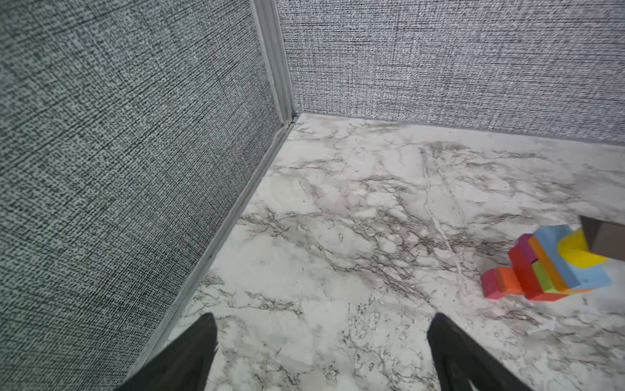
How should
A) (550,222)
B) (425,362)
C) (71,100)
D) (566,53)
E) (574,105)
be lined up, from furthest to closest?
(574,105) > (566,53) > (550,222) > (71,100) > (425,362)

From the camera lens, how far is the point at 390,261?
35.9 cm

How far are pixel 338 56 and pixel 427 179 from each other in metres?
0.353

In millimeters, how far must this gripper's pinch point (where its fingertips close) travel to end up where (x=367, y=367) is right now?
248

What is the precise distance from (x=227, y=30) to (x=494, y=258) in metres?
0.613

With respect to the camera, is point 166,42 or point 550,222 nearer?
point 166,42

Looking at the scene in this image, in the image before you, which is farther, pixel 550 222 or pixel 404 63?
pixel 404 63

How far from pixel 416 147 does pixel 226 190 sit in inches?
17.63

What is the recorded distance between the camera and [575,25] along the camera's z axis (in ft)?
1.282

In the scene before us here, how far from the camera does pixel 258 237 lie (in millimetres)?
409

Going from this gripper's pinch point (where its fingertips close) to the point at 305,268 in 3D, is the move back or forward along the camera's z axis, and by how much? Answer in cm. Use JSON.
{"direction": "forward", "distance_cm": 27.1}

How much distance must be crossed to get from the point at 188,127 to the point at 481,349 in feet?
1.493

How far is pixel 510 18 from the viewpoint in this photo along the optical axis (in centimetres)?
40.9

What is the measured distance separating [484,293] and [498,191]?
20.3cm

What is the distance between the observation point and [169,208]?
0.373m

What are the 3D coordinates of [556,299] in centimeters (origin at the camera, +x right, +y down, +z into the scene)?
(27.7, 10.8, 25.7)

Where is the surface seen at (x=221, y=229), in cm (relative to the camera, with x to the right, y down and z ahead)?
(-21.8, 5.9, 47.5)

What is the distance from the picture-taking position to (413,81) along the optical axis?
0.532 metres

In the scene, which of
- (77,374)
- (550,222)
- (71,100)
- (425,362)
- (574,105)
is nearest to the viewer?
(425,362)

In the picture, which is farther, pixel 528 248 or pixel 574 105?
pixel 574 105

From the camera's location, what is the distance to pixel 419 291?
32.8cm

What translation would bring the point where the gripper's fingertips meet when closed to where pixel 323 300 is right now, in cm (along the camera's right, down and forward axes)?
(0.3, 9.1, 24.1)

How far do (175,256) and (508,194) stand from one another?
0.628 metres

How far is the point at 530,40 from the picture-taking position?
42.1cm

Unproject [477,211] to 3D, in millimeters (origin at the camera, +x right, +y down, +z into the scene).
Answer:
(282, 18, 397)

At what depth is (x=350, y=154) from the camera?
0.515 m

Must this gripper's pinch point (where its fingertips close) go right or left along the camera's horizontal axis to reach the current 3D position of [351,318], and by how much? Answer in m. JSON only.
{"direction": "right", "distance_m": 0.043}
